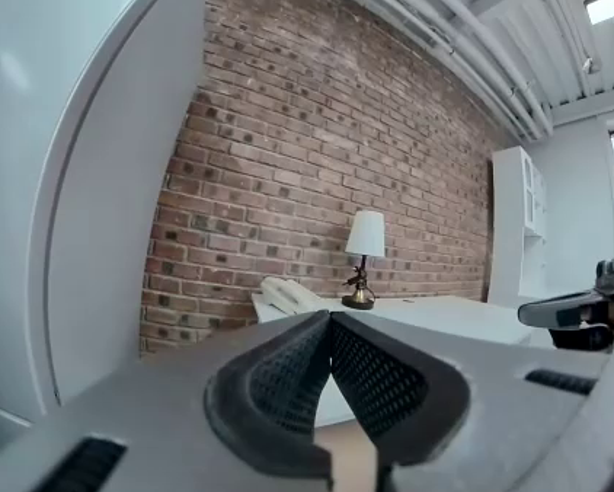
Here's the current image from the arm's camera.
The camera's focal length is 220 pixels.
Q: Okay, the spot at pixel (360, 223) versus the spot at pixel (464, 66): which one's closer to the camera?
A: the spot at pixel (360, 223)
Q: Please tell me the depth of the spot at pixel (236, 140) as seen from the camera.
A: 29.1 inches
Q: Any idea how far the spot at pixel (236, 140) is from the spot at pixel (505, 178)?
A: 75.1 inches
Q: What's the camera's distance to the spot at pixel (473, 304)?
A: 39.5 inches
